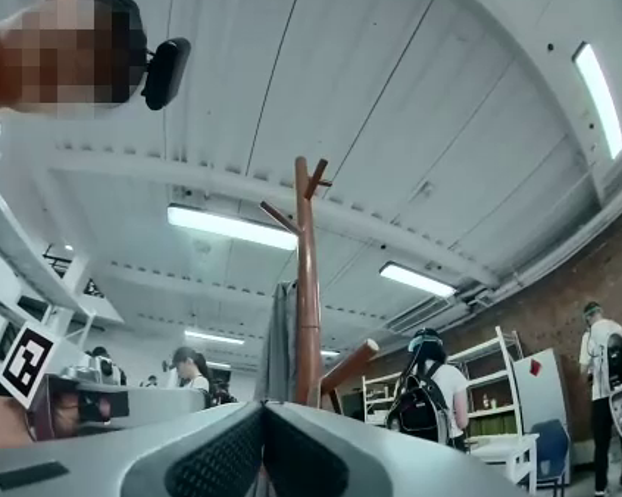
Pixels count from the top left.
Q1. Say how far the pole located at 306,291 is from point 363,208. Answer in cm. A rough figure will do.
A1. 200 centimeters.

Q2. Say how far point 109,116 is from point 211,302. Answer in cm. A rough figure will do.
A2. 285 centimeters.

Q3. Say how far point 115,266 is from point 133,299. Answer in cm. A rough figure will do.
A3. 94 centimeters.

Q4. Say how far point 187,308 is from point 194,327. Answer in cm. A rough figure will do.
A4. 67 centimeters.

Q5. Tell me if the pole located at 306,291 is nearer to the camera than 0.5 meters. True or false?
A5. True.

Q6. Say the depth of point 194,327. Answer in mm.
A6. 3819 millimeters.

